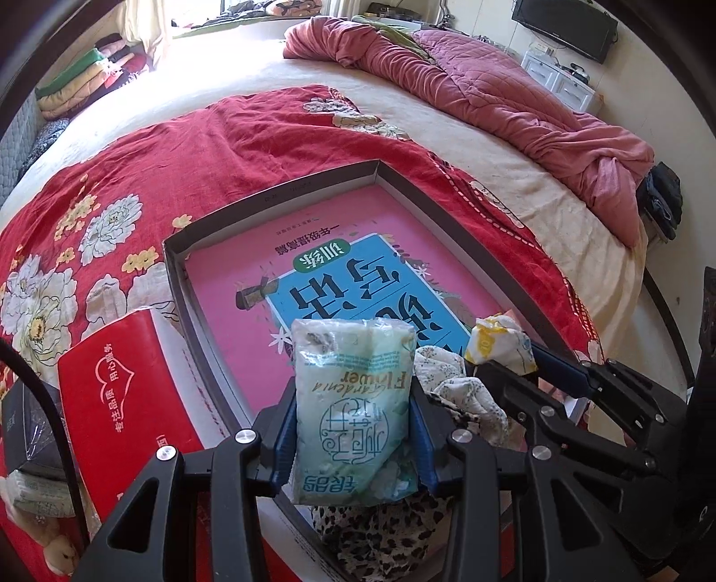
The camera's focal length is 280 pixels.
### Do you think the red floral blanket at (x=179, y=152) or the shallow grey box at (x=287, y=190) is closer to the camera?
the shallow grey box

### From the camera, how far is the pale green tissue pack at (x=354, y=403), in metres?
0.093 metres

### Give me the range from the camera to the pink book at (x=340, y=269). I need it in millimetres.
216 millimetres

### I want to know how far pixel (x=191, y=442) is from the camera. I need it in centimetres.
8.0 centimetres

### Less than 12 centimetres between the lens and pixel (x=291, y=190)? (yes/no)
no

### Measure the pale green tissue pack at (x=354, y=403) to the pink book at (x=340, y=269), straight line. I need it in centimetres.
14.0 centimetres

